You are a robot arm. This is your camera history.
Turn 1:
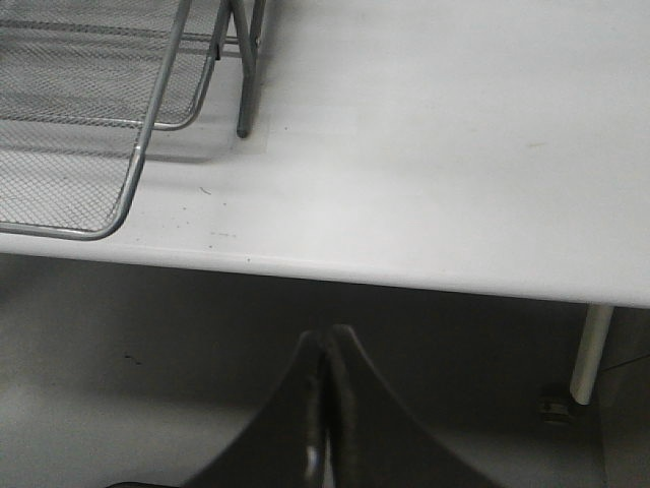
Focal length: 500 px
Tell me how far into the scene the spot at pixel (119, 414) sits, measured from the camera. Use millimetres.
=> 1074mm.
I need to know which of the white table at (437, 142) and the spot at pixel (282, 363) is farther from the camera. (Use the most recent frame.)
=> The spot at pixel (282, 363).
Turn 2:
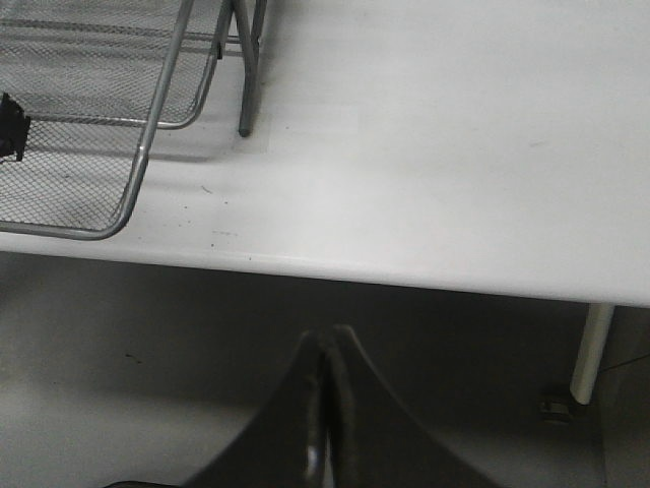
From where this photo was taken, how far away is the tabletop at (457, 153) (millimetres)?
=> 414mm.
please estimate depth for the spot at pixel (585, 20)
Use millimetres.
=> 466mm.
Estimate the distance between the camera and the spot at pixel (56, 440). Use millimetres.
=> 1059mm.
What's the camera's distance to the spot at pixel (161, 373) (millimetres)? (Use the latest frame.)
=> 1106mm.
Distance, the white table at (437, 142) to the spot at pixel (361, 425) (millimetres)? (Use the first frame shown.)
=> 371mm.
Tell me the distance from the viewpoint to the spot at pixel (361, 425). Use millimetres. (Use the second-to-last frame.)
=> 73mm.
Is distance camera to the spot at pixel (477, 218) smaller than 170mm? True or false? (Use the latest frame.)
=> False.
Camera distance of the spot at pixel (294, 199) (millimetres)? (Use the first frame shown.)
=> 402mm.
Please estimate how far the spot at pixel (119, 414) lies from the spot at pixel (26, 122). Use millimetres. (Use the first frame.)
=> 812mm.
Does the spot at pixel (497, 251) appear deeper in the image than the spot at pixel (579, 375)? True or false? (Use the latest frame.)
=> False.
